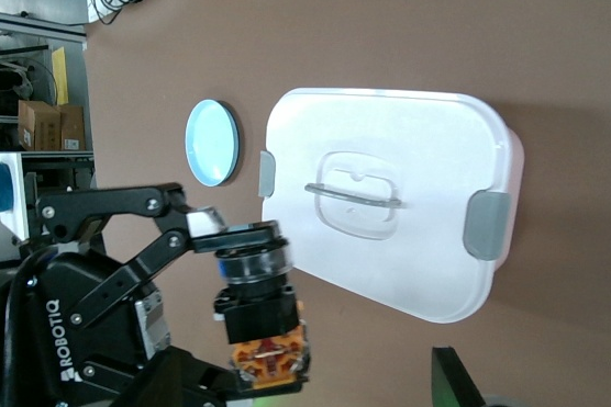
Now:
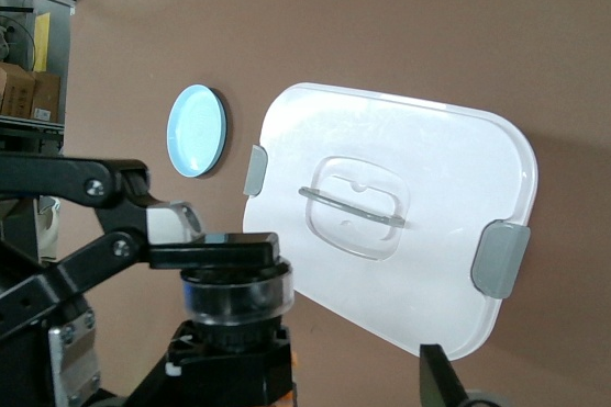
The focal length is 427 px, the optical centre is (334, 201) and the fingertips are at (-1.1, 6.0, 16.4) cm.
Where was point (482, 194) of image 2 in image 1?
[464, 169]
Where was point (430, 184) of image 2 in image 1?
[418, 166]
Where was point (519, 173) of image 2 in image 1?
[492, 146]
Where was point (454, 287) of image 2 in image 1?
[450, 256]
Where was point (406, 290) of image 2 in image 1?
[409, 263]
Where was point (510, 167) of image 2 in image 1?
[484, 141]
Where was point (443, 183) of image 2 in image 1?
[429, 164]
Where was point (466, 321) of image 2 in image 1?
[465, 284]
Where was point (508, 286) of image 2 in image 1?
[498, 248]
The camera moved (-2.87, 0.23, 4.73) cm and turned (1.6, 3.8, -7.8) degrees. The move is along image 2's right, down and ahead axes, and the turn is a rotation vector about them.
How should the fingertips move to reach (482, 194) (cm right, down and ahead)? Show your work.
In image 1: (464, 169)
Lens distortion: small
Without the rotation = (464, 169) rotated by (-1.6, -3.8, 7.8) degrees = (436, 197)
Shift in x = 436 - 482 = -46 px
Pixels from centre = 436 - 334 = 102 px
Depth = (focal length × move right - pixels from centre × move ahead) / shift = (427 × (-2.87) - 102 × 4.73) / (-46) = (-1225.49 - 482.46) / (-46) = -1707.95 / (-46) = 37.1 cm
Right of the camera = (x - centre x) × depth / focal length = (482 - 334) × 37.1 / 427 = 12.9 cm
Down from the camera = (y - centre y) × depth / focal length = (194 - 201) × 37.1 / 427 = -0.6 cm
Offset = (right, down, depth) - fingertips = (12.9, -0.6, 37.1) - (-1.1, 6.0, 16.4) = (14.0, -6.6, 20.7) cm
Between the fingers? no
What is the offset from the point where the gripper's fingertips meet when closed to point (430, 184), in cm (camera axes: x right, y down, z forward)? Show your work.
In image 1: (418, 166)
Lens distortion: small
Without the rotation = (418, 166) rotated by (-1.6, -3.8, 7.8) degrees = (392, 188)
Shift in x = 392 - 430 = -38 px
Pixels from centre = 392 - 334 = 58 px
Depth = (focal length × move right - pixels from centre × move ahead) / shift = (427 × (-2.87) - 58 × 4.73) / (-38) = (-1225.49 - 274.34) / (-38) = -1499.83 / (-38) = 39.5 cm
Right of the camera = (x - centre x) × depth / focal length = (430 - 334) × 39.5 / 427 = 8.9 cm
Down from the camera = (y - centre y) × depth / focal length = (184 - 201) × 39.5 / 427 = -1.6 cm
Offset = (right, down, depth) - fingertips = (8.9, -1.6, 39.5) - (-1.1, 6.0, 16.4) = (10.0, -7.6, 23.1) cm
Between the fingers? no
